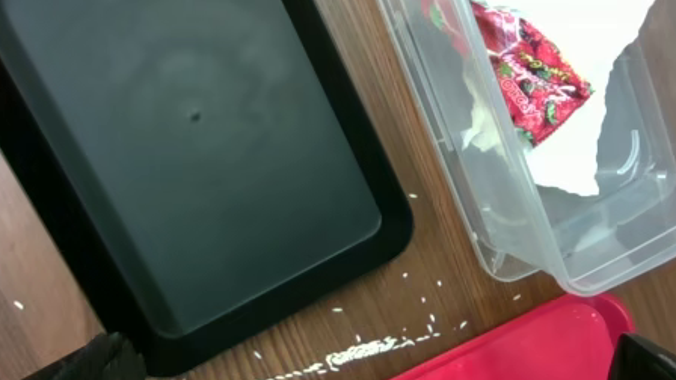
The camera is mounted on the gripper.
If this image were projected onto a see-through screen, is the white napkin at (589, 12) on the left or right for viewers on the projector's side?
[A] right [B] left

A

Pushing the white napkin at (589, 12) rightward: does that bring it nearer the image centre?
[A] yes [B] no

B

